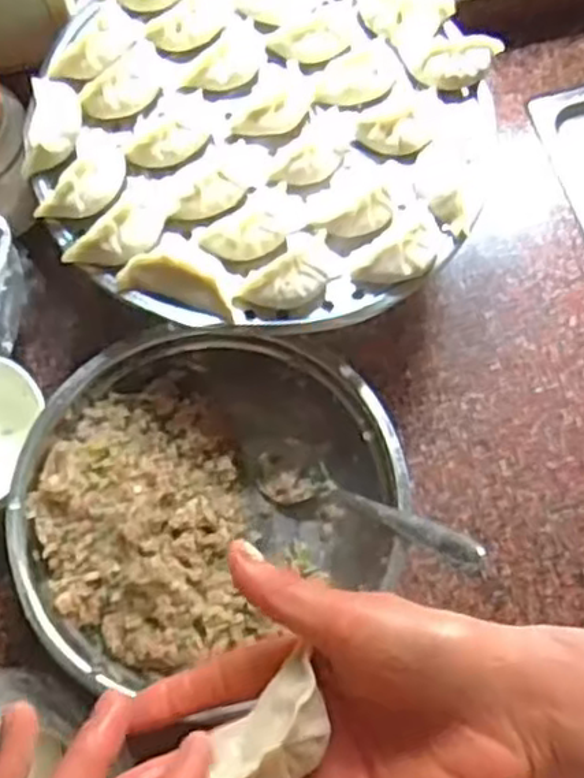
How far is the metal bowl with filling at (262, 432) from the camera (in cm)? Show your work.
Endpoints: (5, 509), (411, 509)
Real size ≈ 26.8 cm
Size in pixels = 411 - 5 = 406 px
Focal length ≈ 830 px
Depth = focal length · real size / size in pixels = 830 · 26.8 / 406 = 54.8 cm
